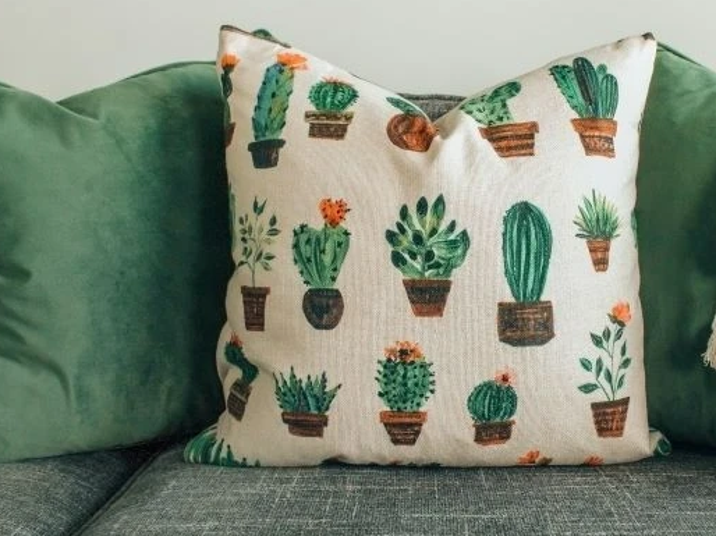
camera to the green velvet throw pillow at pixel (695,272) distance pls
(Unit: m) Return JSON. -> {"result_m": 1.55}
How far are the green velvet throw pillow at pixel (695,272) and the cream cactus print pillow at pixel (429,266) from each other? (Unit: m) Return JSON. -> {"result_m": 0.30}
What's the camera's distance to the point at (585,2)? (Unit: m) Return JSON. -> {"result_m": 1.96}
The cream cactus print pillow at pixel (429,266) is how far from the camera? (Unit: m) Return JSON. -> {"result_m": 1.47}
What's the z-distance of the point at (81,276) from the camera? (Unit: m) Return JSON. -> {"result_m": 1.54}
